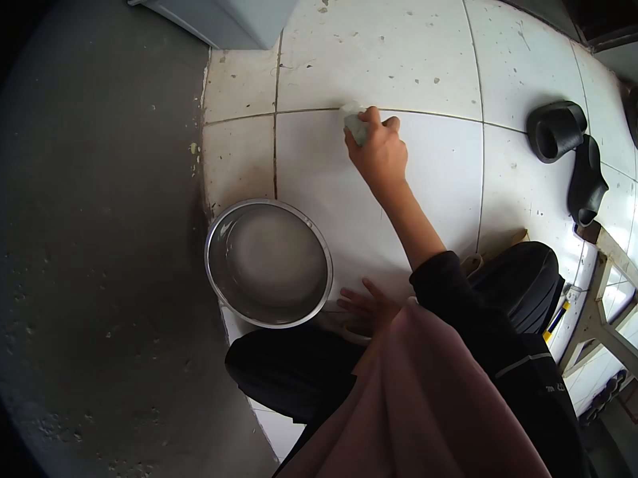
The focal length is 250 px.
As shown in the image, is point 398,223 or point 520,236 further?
point 520,236

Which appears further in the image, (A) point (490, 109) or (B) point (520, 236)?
(B) point (520, 236)

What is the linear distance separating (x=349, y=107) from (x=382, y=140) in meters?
0.108

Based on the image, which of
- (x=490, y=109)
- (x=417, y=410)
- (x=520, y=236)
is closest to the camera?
(x=417, y=410)

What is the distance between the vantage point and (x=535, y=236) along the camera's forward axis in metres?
0.388

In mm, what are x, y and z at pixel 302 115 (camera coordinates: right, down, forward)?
(-33, -222, 405)

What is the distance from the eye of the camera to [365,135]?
1.050 feet

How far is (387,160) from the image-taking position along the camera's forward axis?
305 mm

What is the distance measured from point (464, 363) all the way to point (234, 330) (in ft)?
1.706

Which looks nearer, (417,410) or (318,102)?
(417,410)

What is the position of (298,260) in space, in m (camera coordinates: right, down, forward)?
(-0.037, 0.039, 0.449)

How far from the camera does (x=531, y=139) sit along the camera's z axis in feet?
1.096

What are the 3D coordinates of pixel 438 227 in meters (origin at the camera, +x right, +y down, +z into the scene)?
(0.225, -0.022, 0.425)

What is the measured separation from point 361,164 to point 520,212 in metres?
0.371

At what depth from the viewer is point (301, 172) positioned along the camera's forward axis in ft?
1.441

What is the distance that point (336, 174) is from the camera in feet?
1.431

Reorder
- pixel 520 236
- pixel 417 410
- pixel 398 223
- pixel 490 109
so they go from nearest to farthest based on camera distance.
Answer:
1. pixel 417 410
2. pixel 398 223
3. pixel 490 109
4. pixel 520 236

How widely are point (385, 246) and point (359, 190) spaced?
0.115m

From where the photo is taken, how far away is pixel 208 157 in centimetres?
44.5

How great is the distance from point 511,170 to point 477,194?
0.103m

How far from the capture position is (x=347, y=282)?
47.8 cm

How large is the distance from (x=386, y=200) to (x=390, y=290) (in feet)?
0.708

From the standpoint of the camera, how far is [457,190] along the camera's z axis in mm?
402
